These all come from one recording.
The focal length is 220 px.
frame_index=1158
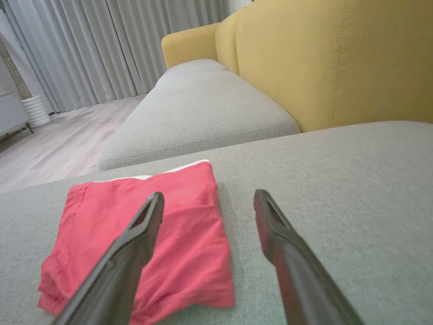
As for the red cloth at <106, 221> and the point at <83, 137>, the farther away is the point at <83, 137>.
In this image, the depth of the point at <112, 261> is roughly 0.066 m.
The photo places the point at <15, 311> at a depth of 0.168 m.
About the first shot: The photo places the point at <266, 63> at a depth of 0.867 m.
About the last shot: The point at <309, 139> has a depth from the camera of 0.383 m.
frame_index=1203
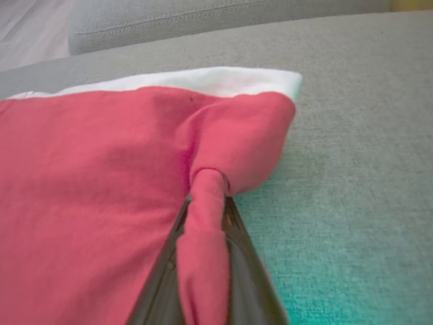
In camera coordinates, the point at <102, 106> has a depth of 0.117 m.
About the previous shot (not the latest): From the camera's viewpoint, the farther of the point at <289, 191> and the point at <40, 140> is the point at <40, 140>.
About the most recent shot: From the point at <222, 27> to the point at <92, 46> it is 0.217 m.
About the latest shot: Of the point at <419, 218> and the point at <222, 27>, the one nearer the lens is the point at <419, 218>.
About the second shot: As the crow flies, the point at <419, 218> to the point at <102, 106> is 0.162 m.
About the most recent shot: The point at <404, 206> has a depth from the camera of 0.103 m.
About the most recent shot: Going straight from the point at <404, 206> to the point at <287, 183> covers 0.053 m.
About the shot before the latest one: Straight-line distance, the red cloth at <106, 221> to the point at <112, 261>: 0.159 m.
